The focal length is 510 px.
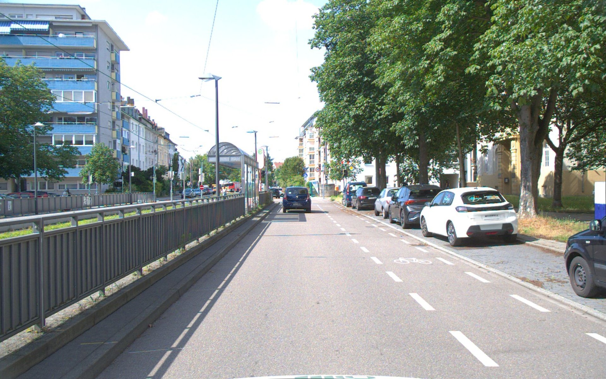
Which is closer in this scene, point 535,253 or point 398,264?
point 398,264

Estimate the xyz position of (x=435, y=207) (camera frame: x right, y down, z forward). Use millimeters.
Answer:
(3755, 588, 14994)

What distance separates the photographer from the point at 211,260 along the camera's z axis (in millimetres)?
9980

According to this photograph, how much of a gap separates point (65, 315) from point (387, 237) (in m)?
12.0

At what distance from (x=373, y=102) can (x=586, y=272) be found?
2212cm

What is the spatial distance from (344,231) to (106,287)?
1248cm

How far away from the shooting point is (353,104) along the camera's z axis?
30547mm

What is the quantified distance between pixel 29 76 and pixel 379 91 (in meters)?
32.3

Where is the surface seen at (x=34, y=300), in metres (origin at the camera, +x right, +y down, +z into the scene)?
(-2.30, 0.92, 4.30)

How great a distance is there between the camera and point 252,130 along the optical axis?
102 ft

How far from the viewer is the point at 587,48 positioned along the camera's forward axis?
30.9 feet

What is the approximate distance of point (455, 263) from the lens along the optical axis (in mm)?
10580

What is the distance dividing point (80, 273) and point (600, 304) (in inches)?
253

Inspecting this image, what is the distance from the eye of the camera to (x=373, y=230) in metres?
18.4

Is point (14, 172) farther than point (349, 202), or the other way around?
point (14, 172)

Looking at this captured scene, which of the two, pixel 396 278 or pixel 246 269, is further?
pixel 246 269

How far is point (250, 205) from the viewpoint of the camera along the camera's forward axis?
24213mm

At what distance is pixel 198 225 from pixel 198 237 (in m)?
0.25

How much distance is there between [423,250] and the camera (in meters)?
12.7

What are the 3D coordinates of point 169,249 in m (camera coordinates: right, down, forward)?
(-2.41, 1.05, 8.92)

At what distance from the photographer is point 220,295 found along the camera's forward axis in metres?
7.26

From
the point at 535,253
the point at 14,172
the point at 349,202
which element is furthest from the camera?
the point at 14,172

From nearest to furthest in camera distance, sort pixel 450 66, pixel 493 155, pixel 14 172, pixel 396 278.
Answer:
pixel 396 278
pixel 450 66
pixel 14 172
pixel 493 155
